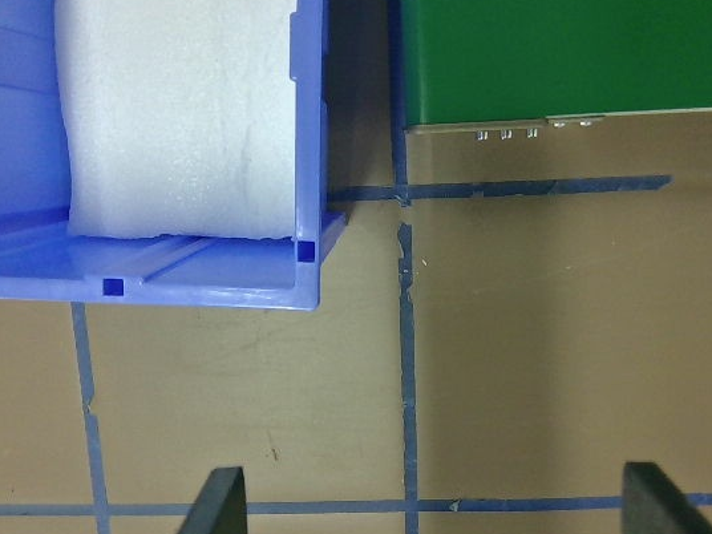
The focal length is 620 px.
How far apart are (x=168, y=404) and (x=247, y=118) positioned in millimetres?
223

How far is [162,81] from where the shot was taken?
393mm

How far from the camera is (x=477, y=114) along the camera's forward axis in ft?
1.125

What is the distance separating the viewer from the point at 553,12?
13.04 inches

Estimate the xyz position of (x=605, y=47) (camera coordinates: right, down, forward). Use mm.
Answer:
(137, -121, 332)

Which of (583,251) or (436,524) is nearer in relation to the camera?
(583,251)

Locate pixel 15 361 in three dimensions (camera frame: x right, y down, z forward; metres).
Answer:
(-0.254, 0.071, 0.471)

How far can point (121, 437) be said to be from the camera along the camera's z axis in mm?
477

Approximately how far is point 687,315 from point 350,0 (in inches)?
12.58

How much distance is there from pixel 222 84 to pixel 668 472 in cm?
42.0

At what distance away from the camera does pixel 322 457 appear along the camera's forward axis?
469 mm

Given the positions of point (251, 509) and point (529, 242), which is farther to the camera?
point (251, 509)

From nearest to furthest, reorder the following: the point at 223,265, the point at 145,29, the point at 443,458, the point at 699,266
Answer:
the point at 223,265
the point at 145,29
the point at 699,266
the point at 443,458

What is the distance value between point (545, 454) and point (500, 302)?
4.84 inches

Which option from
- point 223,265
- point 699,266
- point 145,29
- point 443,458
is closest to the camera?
point 223,265

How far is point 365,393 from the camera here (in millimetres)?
457

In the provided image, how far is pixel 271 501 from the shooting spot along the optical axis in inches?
18.86

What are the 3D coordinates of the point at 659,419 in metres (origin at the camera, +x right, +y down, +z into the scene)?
(0.223, 0.112, 0.445)

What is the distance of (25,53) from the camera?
0.370m

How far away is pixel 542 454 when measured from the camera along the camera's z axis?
0.456 meters

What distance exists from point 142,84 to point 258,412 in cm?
24.4

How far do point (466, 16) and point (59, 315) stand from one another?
35.1 centimetres

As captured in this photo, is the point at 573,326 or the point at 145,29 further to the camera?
the point at 573,326
